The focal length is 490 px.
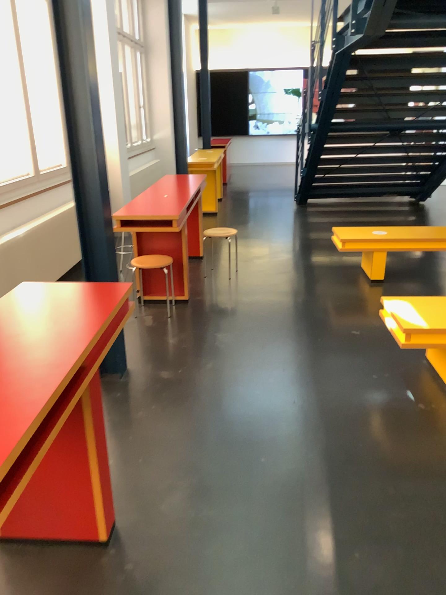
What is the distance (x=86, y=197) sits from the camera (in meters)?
2.80

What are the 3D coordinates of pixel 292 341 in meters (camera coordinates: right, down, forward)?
(0.52, 0.37, 3.61)

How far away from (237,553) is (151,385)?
136cm

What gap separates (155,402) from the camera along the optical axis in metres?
2.91

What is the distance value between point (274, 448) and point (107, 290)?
116cm

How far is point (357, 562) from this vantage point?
1843 millimetres

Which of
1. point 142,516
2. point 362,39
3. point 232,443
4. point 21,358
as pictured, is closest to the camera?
point 21,358

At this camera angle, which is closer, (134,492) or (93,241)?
(134,492)

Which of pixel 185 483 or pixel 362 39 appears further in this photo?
pixel 362 39

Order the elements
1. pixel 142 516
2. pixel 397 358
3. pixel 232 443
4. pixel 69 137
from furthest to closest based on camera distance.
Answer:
pixel 397 358, pixel 69 137, pixel 232 443, pixel 142 516

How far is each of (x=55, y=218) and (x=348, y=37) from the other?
9.86 feet

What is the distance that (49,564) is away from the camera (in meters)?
1.87

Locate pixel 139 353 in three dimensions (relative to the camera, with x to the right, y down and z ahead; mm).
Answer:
(-584, 440, 3488)

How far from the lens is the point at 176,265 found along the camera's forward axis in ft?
14.2

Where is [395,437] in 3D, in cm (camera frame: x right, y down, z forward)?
(89, 75, 255)

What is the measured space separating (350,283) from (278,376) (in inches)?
75.5

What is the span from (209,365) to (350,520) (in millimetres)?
1502

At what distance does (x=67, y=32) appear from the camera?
2543 millimetres

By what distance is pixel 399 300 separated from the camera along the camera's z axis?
10.1 feet

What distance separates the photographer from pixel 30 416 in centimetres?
125

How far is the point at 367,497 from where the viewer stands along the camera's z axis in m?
2.15

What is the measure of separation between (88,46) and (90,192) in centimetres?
76

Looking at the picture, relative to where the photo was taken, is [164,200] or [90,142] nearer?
[90,142]
